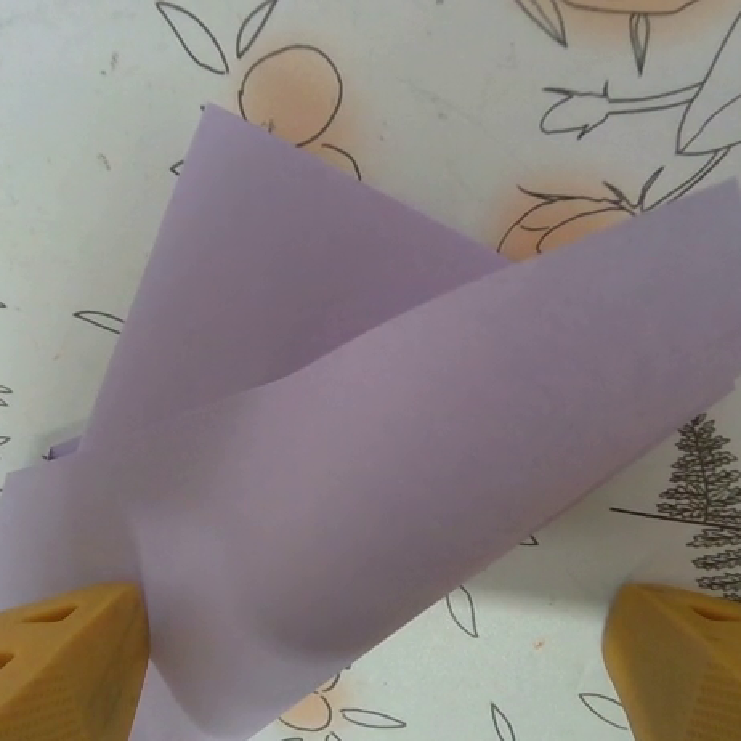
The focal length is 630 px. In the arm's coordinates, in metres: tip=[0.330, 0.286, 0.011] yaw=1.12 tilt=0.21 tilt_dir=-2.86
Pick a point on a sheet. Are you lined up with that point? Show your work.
Sheet: at (395, 465)
Where the gripper would land: (384, 614)
Error right in the picture: about 0.003 m
Error up in the picture: about 0.027 m
Picture right, in the arm's axes = (cos(yaw), sin(yaw)) = (cos(1.12), sin(1.12)) = (0.436, 0.900)
Picture up, in the arm's axes = (-sin(yaw), cos(yaw)) = (-0.900, 0.436)
Move = error right * picture right + error up * picture up = 0.003 * (0.436, 0.900) + 0.027 * (-0.900, 0.436) = (-0.023, 0.014) m
New position = tip + move = (0.330, 0.286) + (-0.023, 0.014) = (0.307, 0.300) m
Length of the move = sqrt((-0.023)^2 + 0.014^2) = 0.027 m
Lined up (within 0.02 m)? 0.027 >= 0.02, so no
